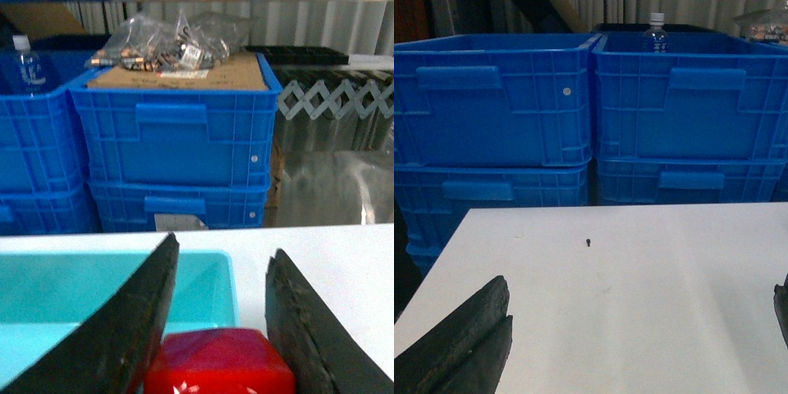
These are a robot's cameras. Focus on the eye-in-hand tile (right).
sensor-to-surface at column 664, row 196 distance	54.6 cm
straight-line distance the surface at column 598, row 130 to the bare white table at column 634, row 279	25.4 cm
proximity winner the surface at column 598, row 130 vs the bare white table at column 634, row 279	The bare white table at column 634, row 279
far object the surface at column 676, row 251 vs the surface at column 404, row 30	The surface at column 404, row 30
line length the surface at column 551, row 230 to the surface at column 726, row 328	25.1 cm
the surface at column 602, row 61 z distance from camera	45.8 cm
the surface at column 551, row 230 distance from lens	45.7 cm
